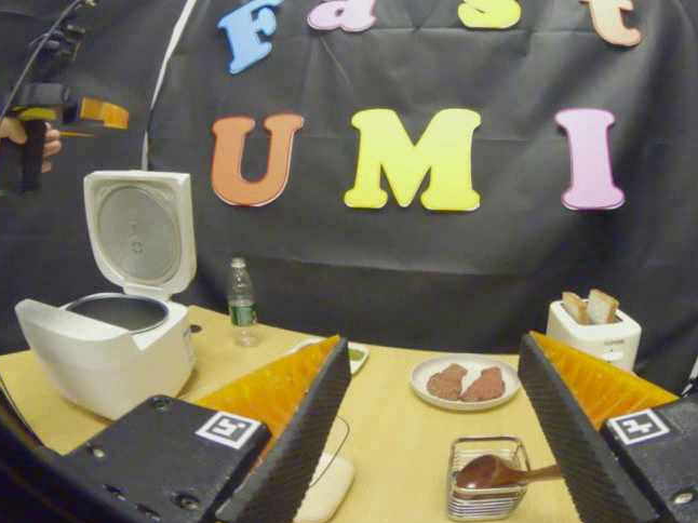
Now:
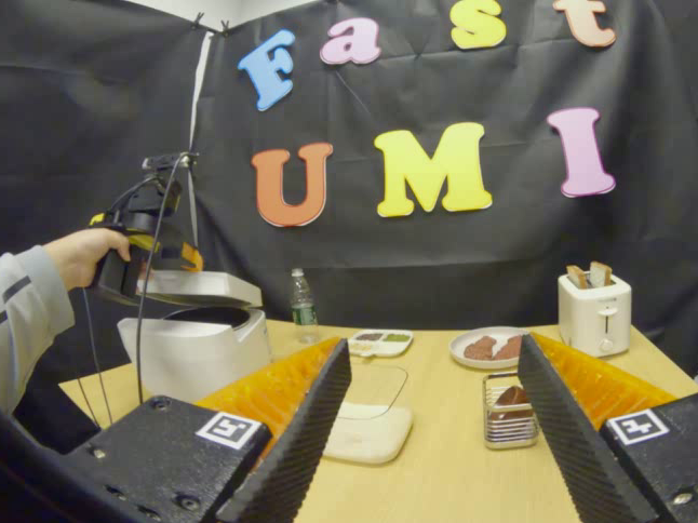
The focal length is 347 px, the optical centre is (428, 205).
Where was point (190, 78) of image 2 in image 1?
[167, 34]
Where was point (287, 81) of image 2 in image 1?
[267, 43]
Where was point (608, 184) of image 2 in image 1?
[617, 199]
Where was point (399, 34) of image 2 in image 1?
[399, 4]
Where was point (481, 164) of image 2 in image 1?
[472, 159]
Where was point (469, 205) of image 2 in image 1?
[452, 205]
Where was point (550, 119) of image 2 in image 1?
[558, 117]
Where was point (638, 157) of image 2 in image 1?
[650, 172]
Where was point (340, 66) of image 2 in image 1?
[327, 32]
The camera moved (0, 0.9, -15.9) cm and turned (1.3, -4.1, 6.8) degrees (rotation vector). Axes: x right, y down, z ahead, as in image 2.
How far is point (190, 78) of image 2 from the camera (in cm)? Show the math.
Same point in image 1: (167, 34)
Lens distortion: too large to triangulate
Depth by eye ≈ 112.1 cm
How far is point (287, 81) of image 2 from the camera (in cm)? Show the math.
Same point in image 1: (267, 43)
Lens distortion: too large to triangulate
Depth by eye ≈ 113.8 cm
